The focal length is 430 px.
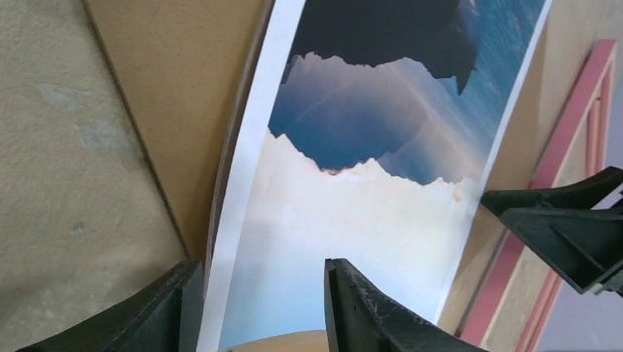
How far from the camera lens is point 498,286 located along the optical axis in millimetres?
449

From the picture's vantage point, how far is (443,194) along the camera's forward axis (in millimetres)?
332

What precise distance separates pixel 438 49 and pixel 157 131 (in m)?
0.196

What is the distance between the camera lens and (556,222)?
13.02 inches

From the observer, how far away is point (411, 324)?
8.9 cm

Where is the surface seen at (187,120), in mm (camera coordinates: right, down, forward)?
(-45, -20, 155)

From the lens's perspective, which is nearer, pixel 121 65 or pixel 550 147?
pixel 121 65

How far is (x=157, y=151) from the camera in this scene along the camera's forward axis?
149mm

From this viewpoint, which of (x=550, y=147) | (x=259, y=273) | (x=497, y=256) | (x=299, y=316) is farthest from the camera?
(x=550, y=147)

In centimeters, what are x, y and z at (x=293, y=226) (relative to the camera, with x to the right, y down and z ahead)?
(-0.9, 2.5, 21.1)

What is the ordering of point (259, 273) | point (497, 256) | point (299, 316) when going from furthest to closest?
point (497, 256) > point (299, 316) > point (259, 273)

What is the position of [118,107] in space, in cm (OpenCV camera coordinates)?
(-6.2, -2.2, 13.6)

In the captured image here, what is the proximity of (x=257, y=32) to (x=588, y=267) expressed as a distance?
0.307m

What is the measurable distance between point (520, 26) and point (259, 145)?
0.291m

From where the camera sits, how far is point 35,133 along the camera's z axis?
120 mm

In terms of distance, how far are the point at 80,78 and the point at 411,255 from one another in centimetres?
25.1

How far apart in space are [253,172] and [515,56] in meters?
0.290

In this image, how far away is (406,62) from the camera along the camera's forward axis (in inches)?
9.97

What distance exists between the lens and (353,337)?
0.323ft

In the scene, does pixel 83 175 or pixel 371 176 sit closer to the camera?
pixel 83 175

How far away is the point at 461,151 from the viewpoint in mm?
337

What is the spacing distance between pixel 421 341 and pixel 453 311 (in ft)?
1.229

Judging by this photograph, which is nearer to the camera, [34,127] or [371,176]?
[34,127]
